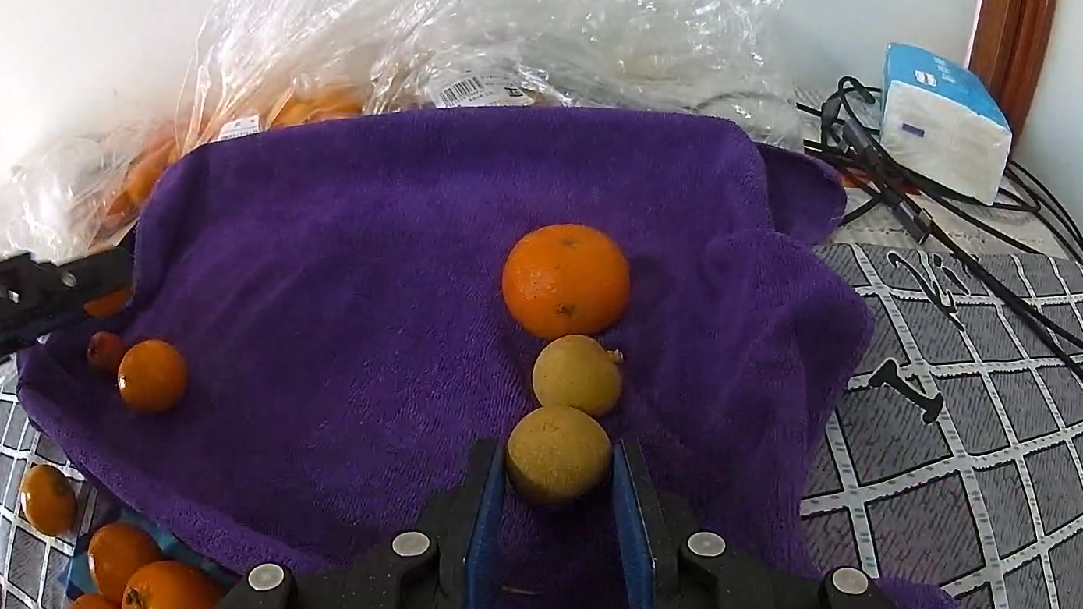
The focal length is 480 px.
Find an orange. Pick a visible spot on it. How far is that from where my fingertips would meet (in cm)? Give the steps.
Where the fingertips would meet: at (562, 463), depth: about 12.9 cm
Orange: at (564, 277), depth: about 14.3 cm
Forward = object depth - fingertip depth = 14.3 - 12.9 = 1.4 cm
Right of the fingertips: about 0.0 cm
Down from the fingertips: about -5.2 cm
Straight-line distance = sqrt(forward^2 + right^2 + down^2) = sqrt(1.4^2 + 0.0^2 + (-5.2)^2) = 5.4 cm
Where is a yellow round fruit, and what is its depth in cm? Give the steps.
Location: (555, 449)
Edge pixels: (513, 485), (598, 424)
Size in pixels = sqrt((598 - 513)^2 + (485 - 424)^2) = 105 px
Actual size: about 2.6 cm
Depth = focal length * actual size / size in pixels = 480 * 2.6 / 105 = 11.9 cm
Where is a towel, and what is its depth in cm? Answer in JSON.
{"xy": [321, 270], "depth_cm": 19.4}
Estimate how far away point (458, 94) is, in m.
0.23
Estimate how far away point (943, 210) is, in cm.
20.5
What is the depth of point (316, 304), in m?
0.18
